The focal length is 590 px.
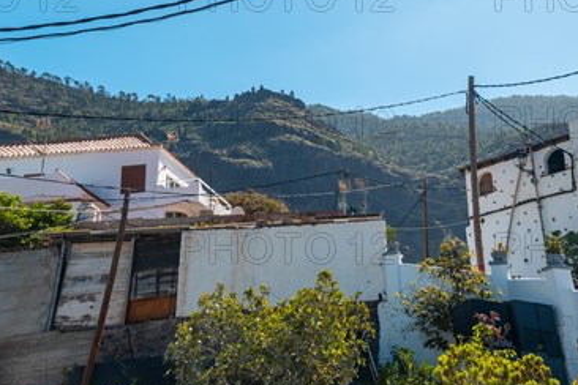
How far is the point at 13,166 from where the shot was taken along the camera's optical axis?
3440 cm

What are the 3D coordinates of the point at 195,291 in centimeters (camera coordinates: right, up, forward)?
(-287, -304, 1862)

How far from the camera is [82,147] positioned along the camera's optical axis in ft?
119

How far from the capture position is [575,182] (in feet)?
73.4

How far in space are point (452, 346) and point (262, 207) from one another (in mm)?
24858

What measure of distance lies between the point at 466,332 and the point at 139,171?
23.4 m

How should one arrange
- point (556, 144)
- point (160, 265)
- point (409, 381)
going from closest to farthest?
point (409, 381)
point (160, 265)
point (556, 144)

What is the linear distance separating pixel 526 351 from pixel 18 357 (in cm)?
1377

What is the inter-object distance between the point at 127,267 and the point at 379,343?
834cm

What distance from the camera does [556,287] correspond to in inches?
575

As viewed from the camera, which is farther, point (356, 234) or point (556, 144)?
point (556, 144)

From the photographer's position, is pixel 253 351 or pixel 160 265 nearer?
pixel 253 351

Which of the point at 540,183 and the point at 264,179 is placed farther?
the point at 264,179

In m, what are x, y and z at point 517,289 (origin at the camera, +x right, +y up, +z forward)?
(6.32, -2.69, 15.97)

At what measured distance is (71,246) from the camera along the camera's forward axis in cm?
1944

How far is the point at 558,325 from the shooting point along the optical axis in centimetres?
1442

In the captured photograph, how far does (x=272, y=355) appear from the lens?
938 cm

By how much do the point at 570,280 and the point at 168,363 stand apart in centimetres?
1061

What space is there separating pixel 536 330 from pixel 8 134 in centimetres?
7054

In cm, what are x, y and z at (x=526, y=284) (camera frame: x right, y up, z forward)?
(647, -251, 1568)

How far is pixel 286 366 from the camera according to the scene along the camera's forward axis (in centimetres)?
926

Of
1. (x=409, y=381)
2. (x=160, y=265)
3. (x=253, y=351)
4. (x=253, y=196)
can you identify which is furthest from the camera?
(x=253, y=196)

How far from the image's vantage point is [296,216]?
21353 mm
